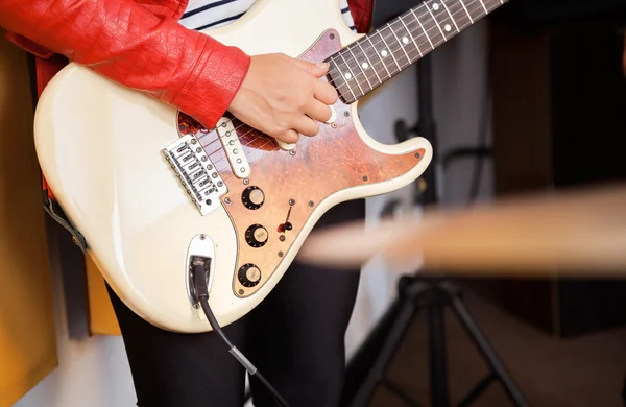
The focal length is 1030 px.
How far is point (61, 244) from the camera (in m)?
1.19
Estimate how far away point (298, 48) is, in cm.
107.9
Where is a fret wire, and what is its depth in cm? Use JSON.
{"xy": [406, 38], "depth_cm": 112.2}
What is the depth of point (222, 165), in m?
1.04
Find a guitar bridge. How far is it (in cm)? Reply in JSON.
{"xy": [196, 173], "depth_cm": 102.0}
